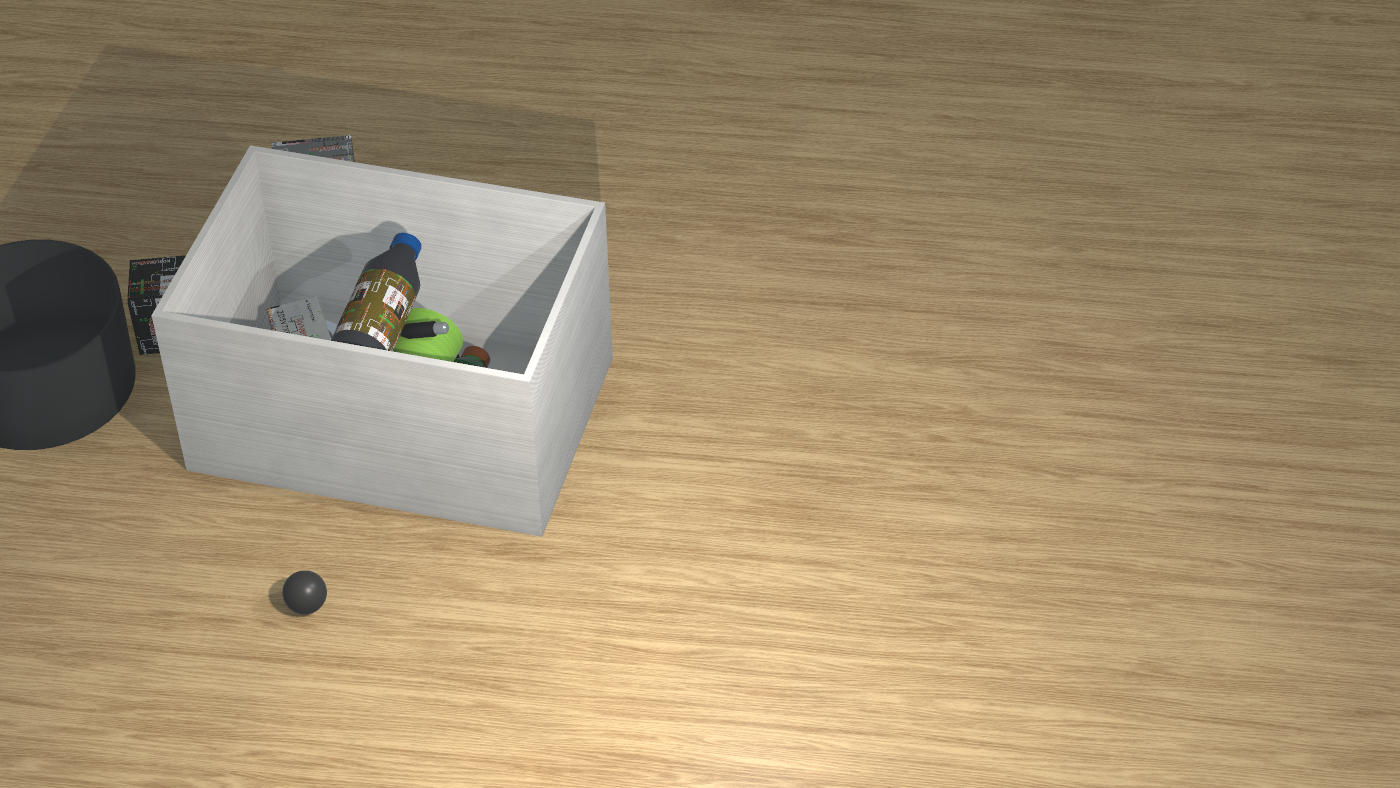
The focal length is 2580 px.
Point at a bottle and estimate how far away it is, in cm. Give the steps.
Location: (382, 297)
Edges: (357, 281), (412, 305)
Size in pixels = sqrt((412 - 357)^2 + (305 - 281)^2) = 60 px
Real size: about 5.9 cm
Depth = focal length * real size / size in pixels = 2580 * 5.9 / 60 = 253.7 cm
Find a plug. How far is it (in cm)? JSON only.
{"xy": [424, 329], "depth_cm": 255.8}
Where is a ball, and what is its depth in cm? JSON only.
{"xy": [304, 592], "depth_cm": 247.4}
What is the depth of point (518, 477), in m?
2.515
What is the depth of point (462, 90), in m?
3.065
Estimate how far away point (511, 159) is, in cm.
297.6
